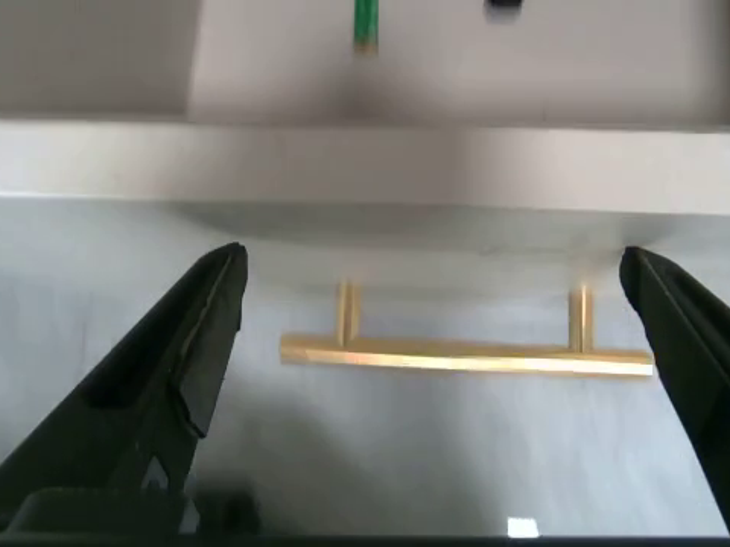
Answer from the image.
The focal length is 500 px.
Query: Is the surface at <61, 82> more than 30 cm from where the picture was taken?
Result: No.
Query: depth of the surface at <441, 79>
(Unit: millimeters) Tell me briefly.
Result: The surface at <441, 79> lies at roughly 303 mm from the camera.
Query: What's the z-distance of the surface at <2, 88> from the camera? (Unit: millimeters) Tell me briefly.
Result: From the viewpoint of this photo, the surface at <2, 88> is 182 mm away.
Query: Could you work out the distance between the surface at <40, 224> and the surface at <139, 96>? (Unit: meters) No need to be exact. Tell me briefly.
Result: Straight-line distance, the surface at <40, 224> to the surface at <139, 96>: 0.14 m.
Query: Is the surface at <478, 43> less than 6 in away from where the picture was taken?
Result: No.
